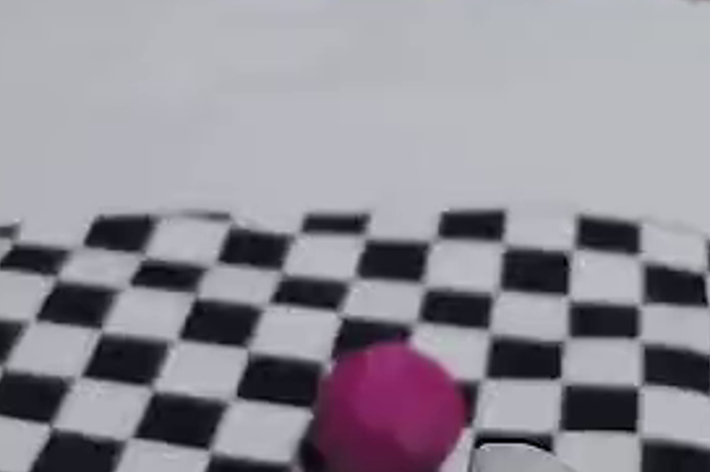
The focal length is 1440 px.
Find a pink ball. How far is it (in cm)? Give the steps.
Location: (387, 410)
Opposite edges: (322, 384), (442, 457)
Span in pixels = sqrt((442 - 322)^2 + (457 - 384)^2) = 140 px
True span ≈ 3.1 cm
Depth = focal length * true span / span in pixels = 1440 * 3.1 / 140 = 31.9 cm
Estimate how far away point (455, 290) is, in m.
0.396
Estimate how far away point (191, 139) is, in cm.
47.0
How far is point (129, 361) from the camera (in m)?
0.366
